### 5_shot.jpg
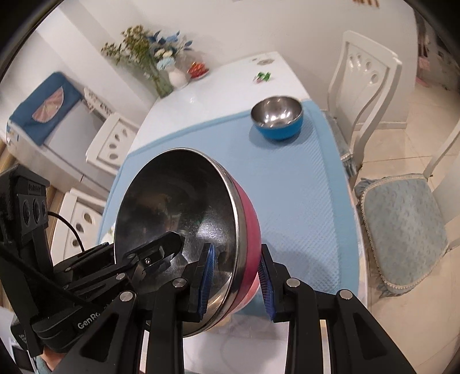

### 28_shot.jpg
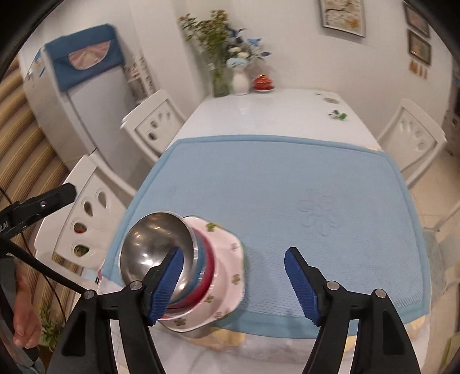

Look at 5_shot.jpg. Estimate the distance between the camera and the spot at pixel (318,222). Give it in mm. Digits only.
270
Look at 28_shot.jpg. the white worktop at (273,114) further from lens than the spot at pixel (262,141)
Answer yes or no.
Yes.
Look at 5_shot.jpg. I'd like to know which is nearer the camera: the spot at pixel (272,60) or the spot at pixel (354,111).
spot at pixel (354,111)
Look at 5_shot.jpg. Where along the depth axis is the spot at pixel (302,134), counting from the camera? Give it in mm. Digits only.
358
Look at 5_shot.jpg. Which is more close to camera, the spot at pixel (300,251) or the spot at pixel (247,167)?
spot at pixel (300,251)
